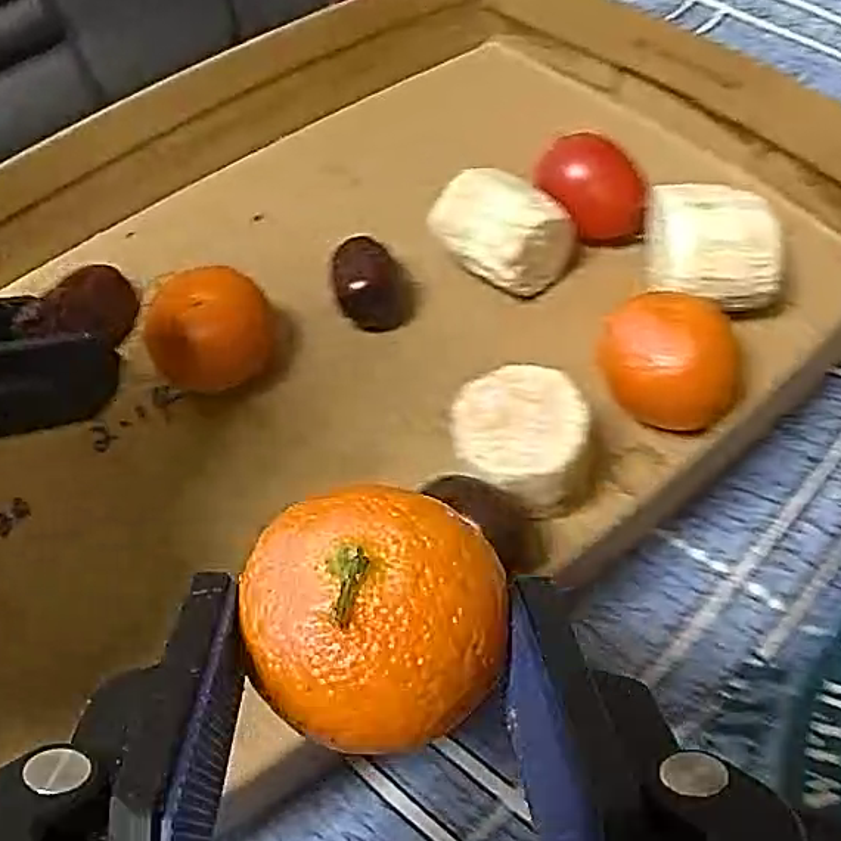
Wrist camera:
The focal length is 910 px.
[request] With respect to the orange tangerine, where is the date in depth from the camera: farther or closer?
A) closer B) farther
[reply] B)
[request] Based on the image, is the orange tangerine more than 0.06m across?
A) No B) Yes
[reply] A)
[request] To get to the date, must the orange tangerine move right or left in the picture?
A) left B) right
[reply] A)
